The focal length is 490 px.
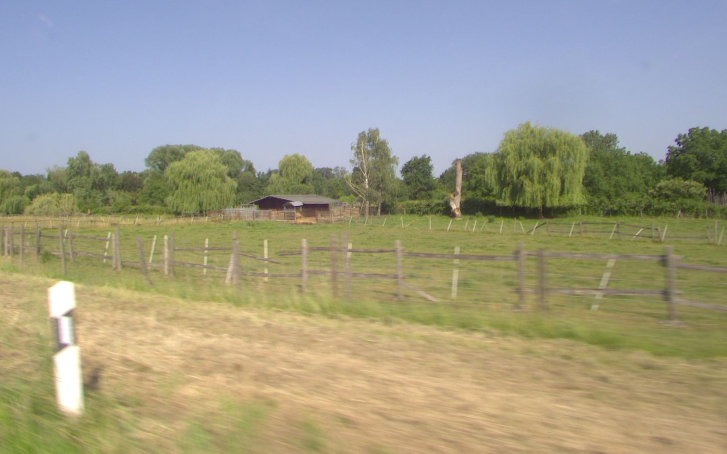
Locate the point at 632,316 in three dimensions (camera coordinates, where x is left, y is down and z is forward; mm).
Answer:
(-5356, 1709, 10187)

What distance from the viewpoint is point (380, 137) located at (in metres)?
79.6

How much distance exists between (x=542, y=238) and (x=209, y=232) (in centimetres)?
3381

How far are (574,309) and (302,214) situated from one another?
68.6 metres

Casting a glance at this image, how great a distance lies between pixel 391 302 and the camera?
1205 centimetres

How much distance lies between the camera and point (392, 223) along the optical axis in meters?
63.9

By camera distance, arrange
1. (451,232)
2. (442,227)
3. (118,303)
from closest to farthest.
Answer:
1. (118,303)
2. (451,232)
3. (442,227)

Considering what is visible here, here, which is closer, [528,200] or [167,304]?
[167,304]

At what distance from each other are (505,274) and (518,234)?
26.7m

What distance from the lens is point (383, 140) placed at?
3132 inches

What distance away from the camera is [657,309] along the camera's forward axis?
11.7 metres

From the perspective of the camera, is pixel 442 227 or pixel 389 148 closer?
pixel 442 227

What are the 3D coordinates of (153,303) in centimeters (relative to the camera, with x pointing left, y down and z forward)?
(405, 142, 924)

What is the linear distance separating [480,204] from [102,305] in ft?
232

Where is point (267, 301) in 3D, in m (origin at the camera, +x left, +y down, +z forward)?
(2.35, 1.73, 11.83)

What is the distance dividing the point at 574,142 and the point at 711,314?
191 ft

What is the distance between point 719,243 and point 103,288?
40.2 meters

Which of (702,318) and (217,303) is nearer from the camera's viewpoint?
(217,303)

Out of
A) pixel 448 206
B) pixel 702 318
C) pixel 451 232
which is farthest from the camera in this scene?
pixel 448 206

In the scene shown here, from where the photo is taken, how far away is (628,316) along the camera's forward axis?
10240 mm

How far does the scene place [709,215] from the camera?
63.1m

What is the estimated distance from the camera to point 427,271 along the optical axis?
19.3 meters

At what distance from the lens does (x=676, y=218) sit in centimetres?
6453
